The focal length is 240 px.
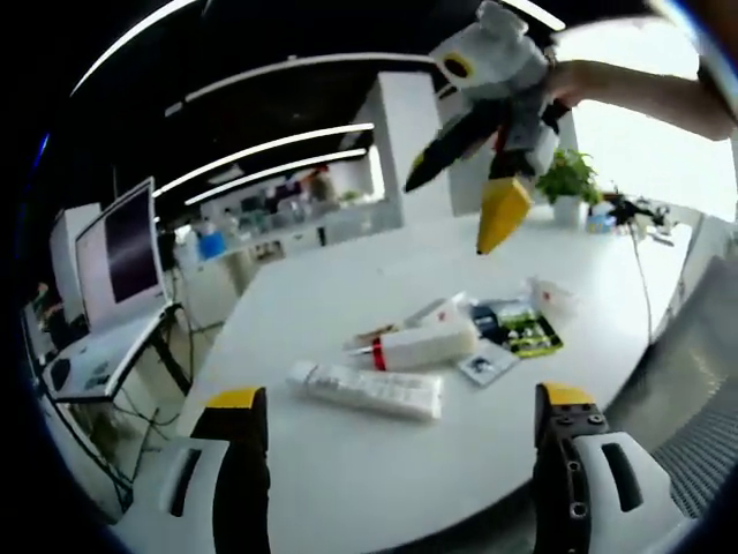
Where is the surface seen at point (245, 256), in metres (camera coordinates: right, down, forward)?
(-1.890, -0.359, 2.730)

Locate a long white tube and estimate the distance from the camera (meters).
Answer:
[369,389], 0.244 meters

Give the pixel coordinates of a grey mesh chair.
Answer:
(706, 464)

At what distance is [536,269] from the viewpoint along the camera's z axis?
0.49m

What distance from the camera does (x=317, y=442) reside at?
204 mm

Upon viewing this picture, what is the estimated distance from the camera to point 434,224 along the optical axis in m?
1.19

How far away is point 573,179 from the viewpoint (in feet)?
2.41

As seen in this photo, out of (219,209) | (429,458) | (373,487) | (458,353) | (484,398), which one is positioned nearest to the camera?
(373,487)

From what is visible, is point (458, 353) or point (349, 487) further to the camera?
point (458, 353)

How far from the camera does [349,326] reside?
0.42 metres

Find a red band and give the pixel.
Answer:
(378,353)

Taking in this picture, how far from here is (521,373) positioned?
0.24m

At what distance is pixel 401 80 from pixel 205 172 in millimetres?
4130

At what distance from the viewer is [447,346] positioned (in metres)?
0.29

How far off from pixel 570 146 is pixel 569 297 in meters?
2.37

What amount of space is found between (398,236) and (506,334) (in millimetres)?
824

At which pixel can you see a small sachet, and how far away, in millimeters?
(486,365), 268 millimeters

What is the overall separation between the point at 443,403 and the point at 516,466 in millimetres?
107

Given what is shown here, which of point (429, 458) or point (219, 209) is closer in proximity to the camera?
point (429, 458)

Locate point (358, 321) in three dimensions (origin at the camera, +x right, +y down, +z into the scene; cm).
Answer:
(-6.0, 6.5, 43.0)

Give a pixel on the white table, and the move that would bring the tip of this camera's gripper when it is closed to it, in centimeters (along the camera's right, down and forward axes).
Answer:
(346, 485), offset (-3.7, 12.3, 3.3)

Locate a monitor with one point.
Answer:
(120, 248)

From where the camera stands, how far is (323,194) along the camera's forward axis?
378.0cm
